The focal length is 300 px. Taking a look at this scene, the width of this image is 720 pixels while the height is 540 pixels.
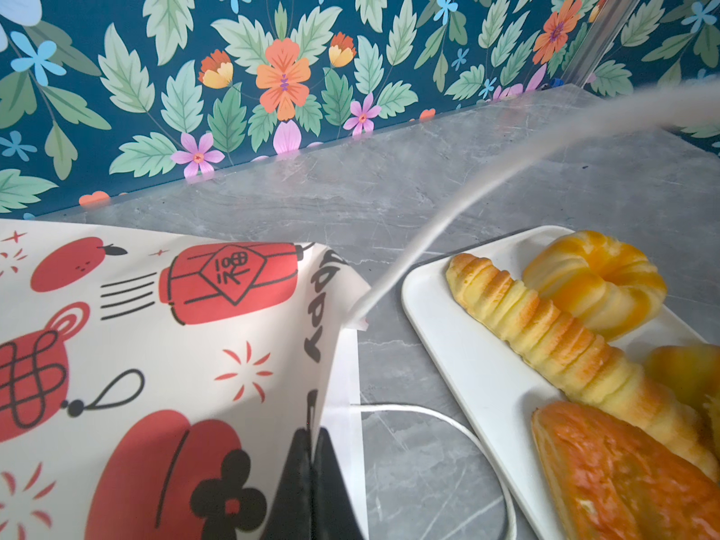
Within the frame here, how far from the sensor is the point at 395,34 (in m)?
0.407

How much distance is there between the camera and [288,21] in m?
0.326

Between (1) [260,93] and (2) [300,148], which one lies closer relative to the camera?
(1) [260,93]

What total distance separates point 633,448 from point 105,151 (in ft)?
1.667

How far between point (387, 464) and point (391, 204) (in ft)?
0.827

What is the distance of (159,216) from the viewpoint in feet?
0.988

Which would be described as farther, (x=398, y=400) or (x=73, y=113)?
(x=73, y=113)

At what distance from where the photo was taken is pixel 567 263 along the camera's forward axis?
0.925 ft

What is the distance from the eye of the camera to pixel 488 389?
25.0 centimetres

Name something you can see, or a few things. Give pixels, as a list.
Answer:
- bag (110,327)

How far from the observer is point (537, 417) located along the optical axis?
231mm

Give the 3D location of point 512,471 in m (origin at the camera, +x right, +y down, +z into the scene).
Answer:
(0.100, 0.128, 0.219)

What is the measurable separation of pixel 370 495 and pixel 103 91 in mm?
408

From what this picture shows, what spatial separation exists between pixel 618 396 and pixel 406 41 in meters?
0.429

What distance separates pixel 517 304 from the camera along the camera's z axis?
26.6cm

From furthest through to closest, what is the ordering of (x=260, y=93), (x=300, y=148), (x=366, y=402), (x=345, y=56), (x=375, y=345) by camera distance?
(x=300, y=148) > (x=345, y=56) > (x=260, y=93) > (x=375, y=345) > (x=366, y=402)

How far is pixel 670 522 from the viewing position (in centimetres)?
18.2

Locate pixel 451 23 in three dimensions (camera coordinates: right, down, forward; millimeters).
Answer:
(121, -318, 444)
